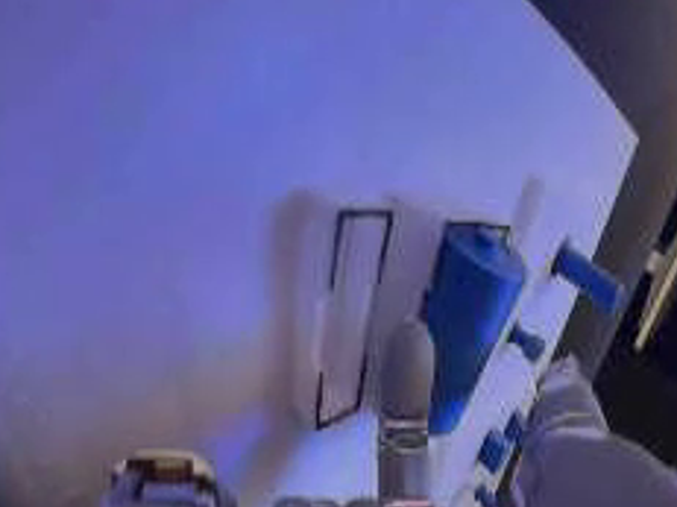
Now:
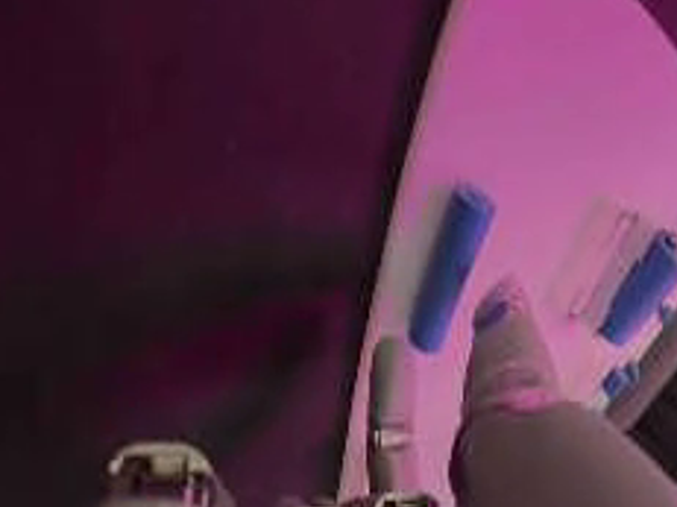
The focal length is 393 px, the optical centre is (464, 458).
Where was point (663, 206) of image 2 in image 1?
[477, 198]
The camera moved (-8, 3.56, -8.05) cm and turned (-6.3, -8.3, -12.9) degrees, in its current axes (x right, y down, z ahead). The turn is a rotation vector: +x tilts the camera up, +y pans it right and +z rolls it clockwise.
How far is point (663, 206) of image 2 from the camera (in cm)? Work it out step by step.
Same point in image 1: (477, 198)
Lens distortion: too large to triangulate
Estimated depth ≈ 20.6 cm
